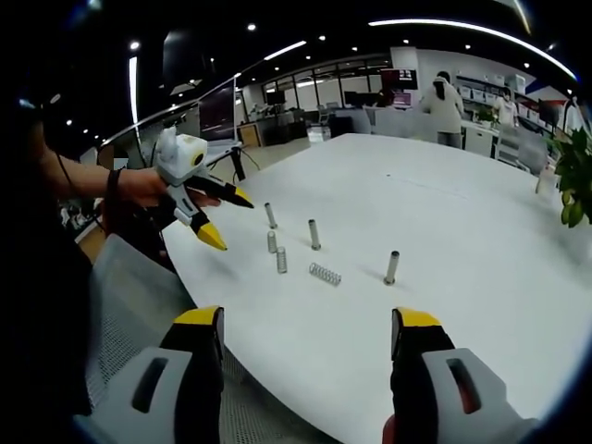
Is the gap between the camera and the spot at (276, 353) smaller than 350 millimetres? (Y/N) Y.
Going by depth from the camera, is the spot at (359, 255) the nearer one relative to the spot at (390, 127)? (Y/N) Y.
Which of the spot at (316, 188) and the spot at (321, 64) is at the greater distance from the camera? Looks like the spot at (321, 64).
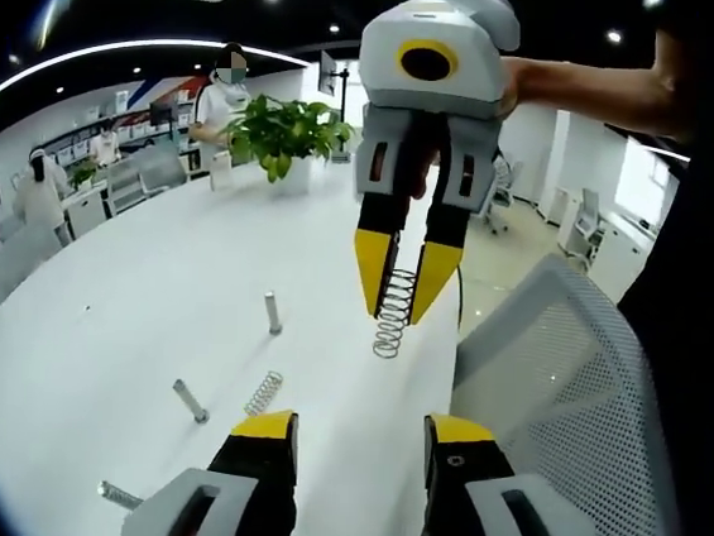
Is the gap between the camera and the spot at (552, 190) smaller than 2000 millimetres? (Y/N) N.
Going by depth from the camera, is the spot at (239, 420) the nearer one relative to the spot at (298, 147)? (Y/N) Y.
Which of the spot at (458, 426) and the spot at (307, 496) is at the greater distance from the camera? Looks like the spot at (307, 496).
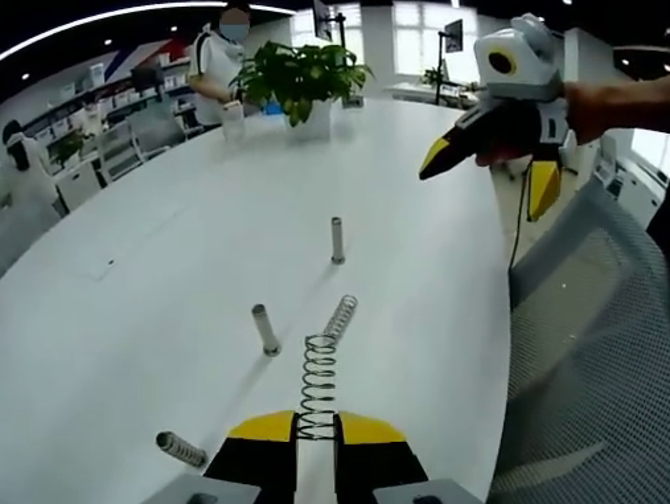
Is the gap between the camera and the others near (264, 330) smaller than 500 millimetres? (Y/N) Y.
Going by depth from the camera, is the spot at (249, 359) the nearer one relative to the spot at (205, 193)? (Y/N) Y.
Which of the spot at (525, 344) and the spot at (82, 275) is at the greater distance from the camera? Looks like the spot at (82, 275).
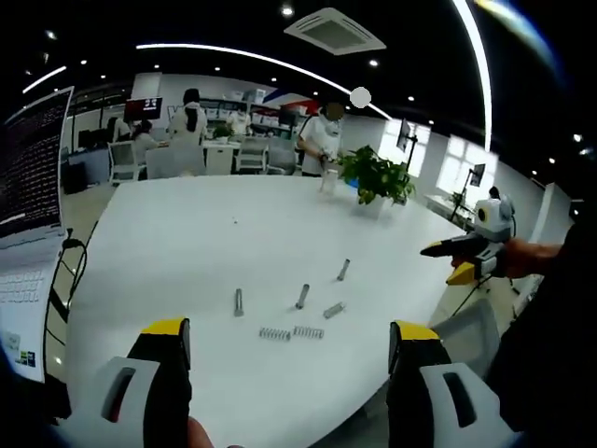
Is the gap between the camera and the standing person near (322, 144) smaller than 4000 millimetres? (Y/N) Y.
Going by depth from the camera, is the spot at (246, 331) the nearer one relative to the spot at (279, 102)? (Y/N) Y.
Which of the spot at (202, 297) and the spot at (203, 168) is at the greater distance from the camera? Looks like the spot at (203, 168).
